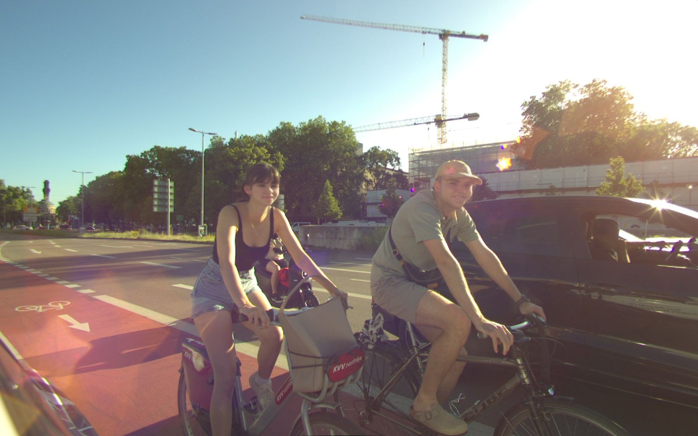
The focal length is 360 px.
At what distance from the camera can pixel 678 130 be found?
188ft

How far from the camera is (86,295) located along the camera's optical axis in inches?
300

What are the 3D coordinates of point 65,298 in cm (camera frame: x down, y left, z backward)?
(160, 560, -729)

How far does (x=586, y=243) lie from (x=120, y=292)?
8.61 meters

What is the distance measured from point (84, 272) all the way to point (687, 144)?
7219 cm

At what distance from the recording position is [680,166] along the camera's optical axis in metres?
37.0

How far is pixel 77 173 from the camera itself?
1905 inches

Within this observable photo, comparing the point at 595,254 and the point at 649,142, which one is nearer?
the point at 595,254

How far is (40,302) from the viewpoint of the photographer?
7.02m

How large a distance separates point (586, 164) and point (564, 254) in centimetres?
5387

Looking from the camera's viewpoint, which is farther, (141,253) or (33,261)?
(141,253)

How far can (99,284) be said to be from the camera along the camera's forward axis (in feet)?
29.8

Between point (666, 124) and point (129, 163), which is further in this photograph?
point (129, 163)

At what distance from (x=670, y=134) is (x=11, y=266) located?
252 feet

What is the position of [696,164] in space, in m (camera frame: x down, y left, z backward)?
(-5.10, -35.32, -36.28)

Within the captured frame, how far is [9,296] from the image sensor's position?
758cm

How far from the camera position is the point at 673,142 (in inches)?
2088

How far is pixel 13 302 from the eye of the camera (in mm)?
6992

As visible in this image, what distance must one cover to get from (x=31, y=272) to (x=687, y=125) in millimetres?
75507

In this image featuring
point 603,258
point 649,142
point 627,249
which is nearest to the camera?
point 603,258

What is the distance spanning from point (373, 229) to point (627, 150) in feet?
186

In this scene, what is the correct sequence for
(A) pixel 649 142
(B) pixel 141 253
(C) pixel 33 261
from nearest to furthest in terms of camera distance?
(C) pixel 33 261
(B) pixel 141 253
(A) pixel 649 142

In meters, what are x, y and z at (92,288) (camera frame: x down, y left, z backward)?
(1.65, 5.90, -8.52)
